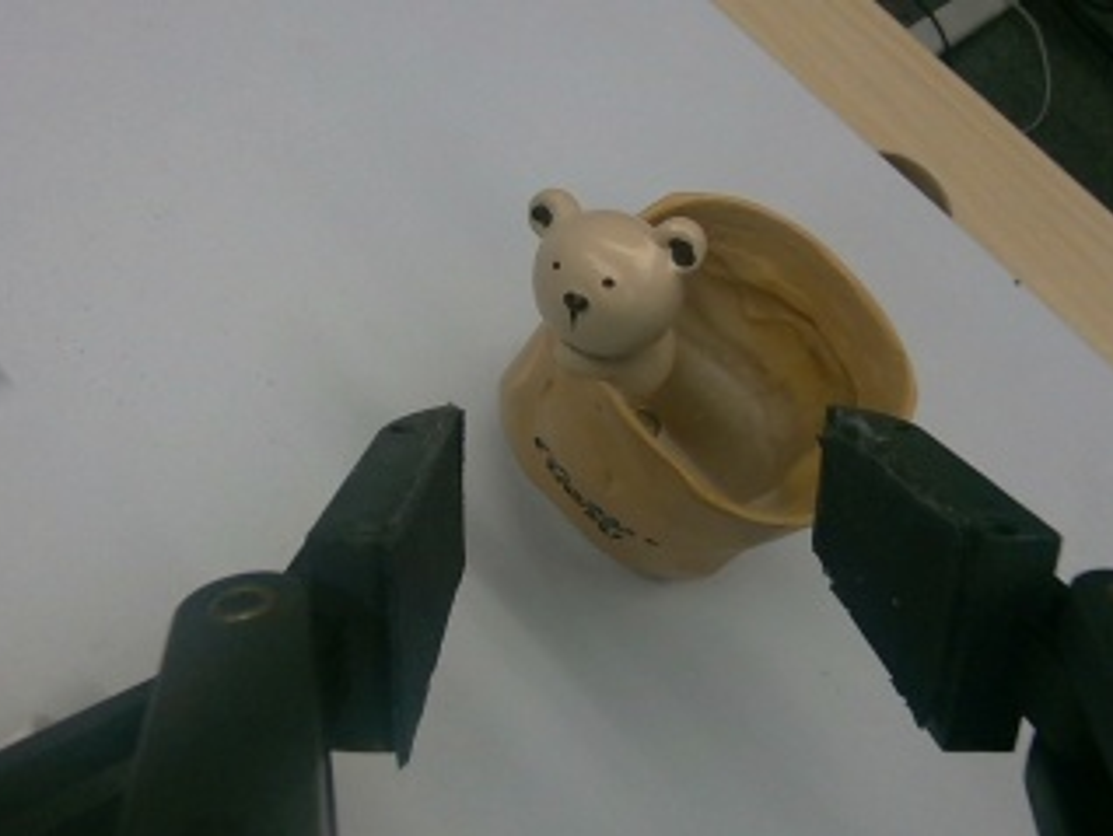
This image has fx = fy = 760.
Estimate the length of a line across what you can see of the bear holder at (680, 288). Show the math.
Real span ≈ 8.9 cm
Edges: (543, 490), (803, 230)
Span in pixels = √((803 − 543)² + (490 − 230)²) = 368 px
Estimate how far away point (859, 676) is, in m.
0.22
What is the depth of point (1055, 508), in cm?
24.8
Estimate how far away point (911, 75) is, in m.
0.34
